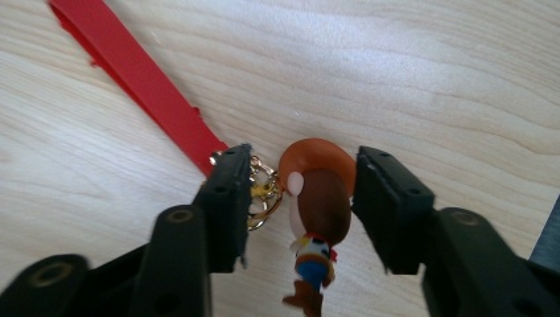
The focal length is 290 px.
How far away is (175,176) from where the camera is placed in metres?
0.144

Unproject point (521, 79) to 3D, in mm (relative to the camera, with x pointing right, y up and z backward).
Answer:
(128, 42, -151)

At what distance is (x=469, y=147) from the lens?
0.502 feet

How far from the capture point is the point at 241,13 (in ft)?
0.452

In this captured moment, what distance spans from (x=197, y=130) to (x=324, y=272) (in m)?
0.089

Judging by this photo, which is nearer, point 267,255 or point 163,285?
point 163,285

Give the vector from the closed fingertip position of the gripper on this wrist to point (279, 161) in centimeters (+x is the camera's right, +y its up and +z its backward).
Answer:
(-0.9, 0.5, -3.4)

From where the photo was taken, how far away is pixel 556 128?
155 mm

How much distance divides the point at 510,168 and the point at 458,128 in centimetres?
3.8

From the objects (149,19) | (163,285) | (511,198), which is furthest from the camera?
(511,198)

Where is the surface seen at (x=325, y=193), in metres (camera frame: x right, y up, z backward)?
(0.016, -0.012, -0.100)

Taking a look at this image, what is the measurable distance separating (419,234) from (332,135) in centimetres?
7.9

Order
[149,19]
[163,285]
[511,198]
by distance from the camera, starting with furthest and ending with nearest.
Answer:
[511,198], [149,19], [163,285]

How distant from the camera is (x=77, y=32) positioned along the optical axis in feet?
0.432

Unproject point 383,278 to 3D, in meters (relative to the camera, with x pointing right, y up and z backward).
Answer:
(0.057, -0.066, -0.158)

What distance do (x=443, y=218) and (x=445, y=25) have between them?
120 millimetres

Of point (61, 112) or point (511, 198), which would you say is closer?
point (61, 112)

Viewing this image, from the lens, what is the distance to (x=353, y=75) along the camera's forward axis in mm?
145

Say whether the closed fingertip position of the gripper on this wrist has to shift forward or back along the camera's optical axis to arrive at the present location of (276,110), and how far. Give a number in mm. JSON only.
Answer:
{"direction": "forward", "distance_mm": 32}

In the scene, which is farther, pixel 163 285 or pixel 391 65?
pixel 391 65

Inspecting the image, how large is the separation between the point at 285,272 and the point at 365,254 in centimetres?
4.4

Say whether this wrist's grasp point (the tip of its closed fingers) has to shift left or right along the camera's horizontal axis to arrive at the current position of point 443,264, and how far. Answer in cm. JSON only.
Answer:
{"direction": "right", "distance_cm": 2.8}

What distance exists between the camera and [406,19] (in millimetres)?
143

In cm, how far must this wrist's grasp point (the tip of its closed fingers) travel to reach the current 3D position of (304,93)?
5.0

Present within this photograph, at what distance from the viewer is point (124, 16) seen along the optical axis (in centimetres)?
13.5

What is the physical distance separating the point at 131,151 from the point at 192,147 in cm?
3.2

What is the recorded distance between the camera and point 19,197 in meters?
0.140
